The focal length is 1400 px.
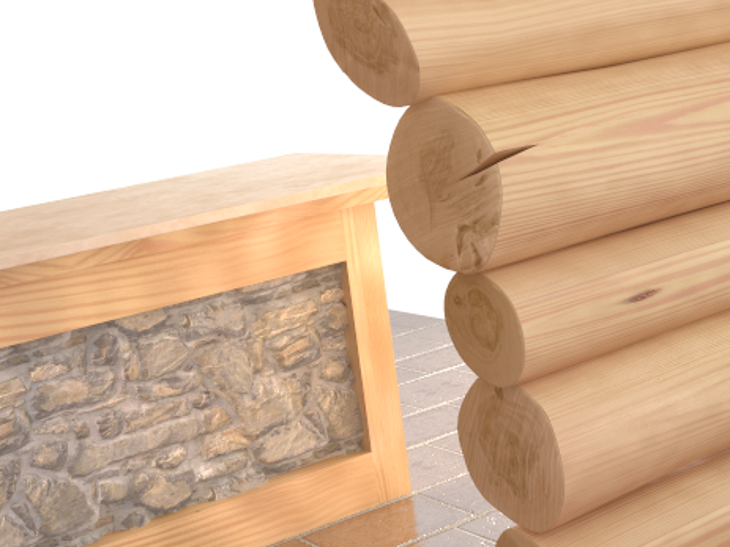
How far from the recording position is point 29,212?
5.36 meters

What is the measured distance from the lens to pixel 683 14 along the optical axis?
387 centimetres

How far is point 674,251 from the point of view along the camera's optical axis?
12.5 ft

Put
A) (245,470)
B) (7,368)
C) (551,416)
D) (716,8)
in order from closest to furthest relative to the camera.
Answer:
(551,416), (716,8), (7,368), (245,470)

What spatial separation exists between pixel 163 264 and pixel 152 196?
0.64 metres

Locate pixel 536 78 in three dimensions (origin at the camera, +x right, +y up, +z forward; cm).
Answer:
(45, 52, 370)

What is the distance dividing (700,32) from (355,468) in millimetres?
2193

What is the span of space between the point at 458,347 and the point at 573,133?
644 mm

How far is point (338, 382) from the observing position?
17.5 feet

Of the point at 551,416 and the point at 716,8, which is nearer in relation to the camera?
the point at 551,416

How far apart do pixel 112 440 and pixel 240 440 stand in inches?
19.8

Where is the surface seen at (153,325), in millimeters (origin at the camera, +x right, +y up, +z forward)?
(-730, -179, 4825)

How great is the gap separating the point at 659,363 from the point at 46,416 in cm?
203

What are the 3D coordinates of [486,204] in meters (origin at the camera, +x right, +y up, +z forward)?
(0.29, 0.17, 3.42)

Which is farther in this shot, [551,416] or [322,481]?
[322,481]

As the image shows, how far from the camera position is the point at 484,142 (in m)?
3.37

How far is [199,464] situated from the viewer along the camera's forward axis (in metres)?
5.03

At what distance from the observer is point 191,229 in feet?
15.7

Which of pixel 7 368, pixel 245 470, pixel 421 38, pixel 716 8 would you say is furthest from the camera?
pixel 245 470

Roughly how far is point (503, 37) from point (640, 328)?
87 cm

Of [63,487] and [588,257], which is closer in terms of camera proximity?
[588,257]

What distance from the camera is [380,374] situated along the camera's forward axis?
5.35 metres

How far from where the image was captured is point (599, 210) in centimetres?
362
